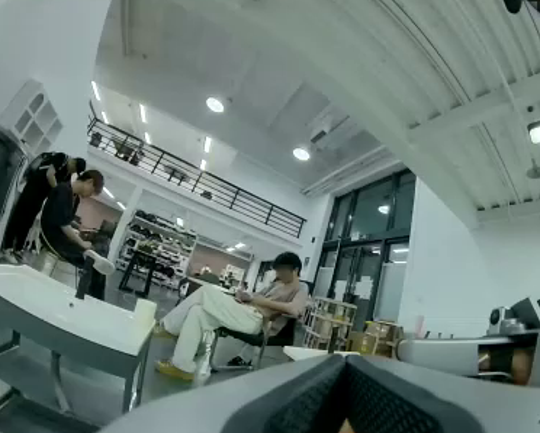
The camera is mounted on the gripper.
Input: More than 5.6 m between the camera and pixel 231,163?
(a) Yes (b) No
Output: (a)
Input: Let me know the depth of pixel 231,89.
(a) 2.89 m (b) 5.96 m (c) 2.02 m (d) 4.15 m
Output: (b)
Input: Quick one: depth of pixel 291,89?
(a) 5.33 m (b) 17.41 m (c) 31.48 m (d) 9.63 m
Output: (a)
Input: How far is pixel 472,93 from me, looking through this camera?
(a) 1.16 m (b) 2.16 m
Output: (a)
